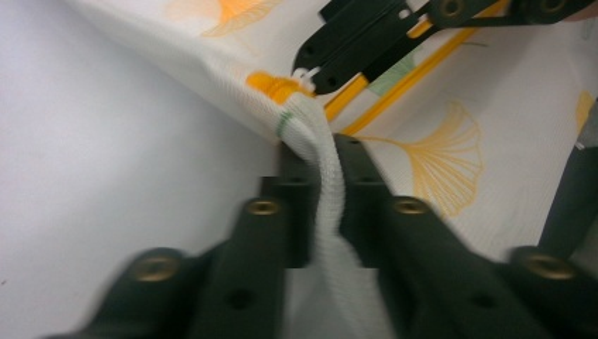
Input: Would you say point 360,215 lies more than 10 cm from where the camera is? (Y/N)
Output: N
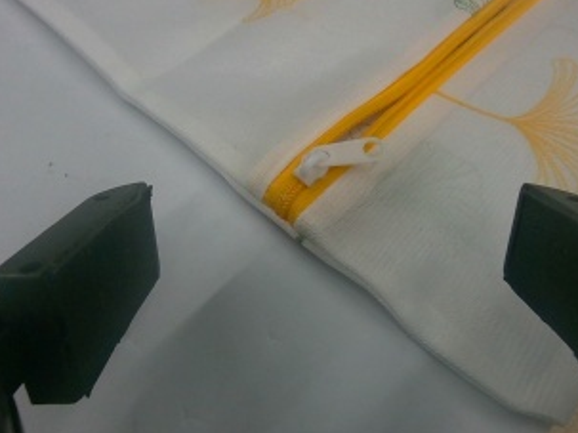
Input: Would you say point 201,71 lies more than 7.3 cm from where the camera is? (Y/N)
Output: Y
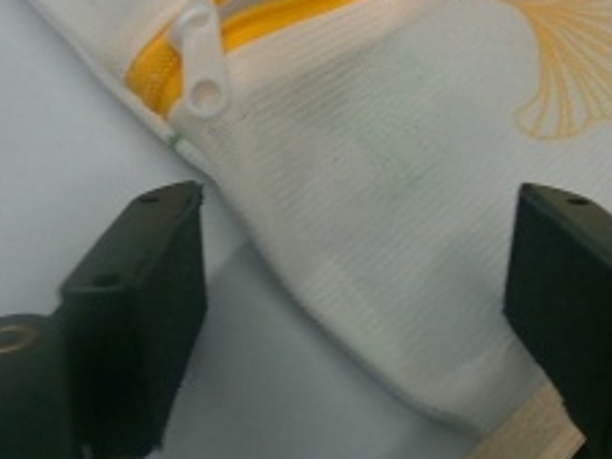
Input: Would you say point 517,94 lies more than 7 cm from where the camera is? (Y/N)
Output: Y
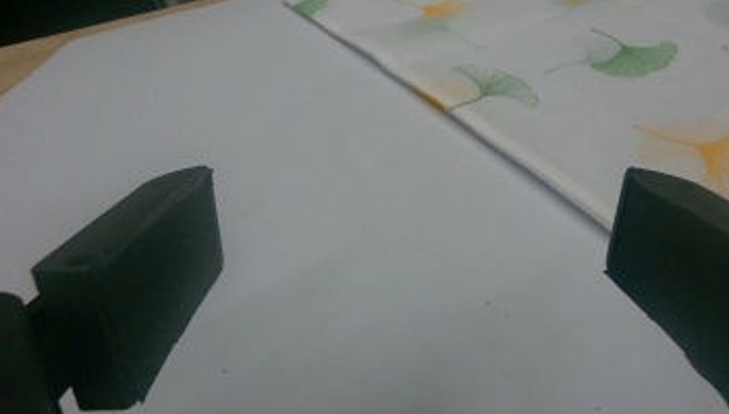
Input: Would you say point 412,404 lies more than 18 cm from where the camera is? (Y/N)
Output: N
